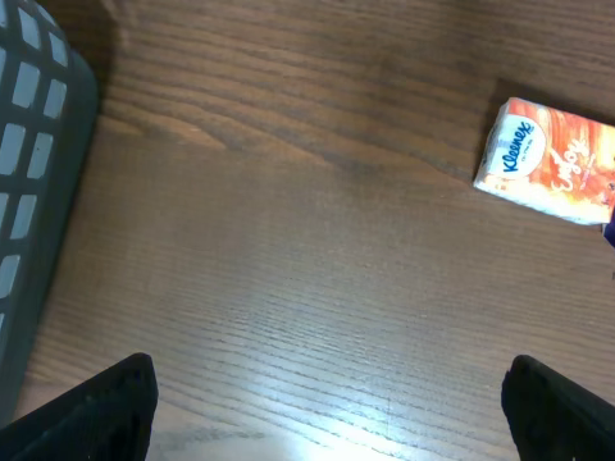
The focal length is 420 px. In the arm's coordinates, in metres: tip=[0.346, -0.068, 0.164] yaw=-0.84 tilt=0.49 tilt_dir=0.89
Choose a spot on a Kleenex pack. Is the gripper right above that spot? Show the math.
Kleenex pack: pixel (561, 161)
Going straight down, the gripper lands at: (346, 290)
Error right in the image ≈ 0.120 m
Error up in the image ≈ 0.078 m
Image right, in the arm's axes = (cos(yaw), sin(yaw)) = (cos(-0.84), sin(-0.84)) = (0.667, -0.745)
Image up, in the arm's axes = (-sin(yaw), cos(yaw)) = (0.745, 0.667)
Move = error right × image right + error up × image up = 0.120 × (0.667, -0.745) + 0.078 × (0.745, 0.667) = (0.138, -0.037) m
Target = tip + move = (0.346, -0.068) + (0.138, -0.037) = (0.484, -0.105) m
Length of the move = √(0.138² + (-0.037)²) = 0.143 m
Lined up (within 0.02 m)? 0.143 ≥ 0.02, so no
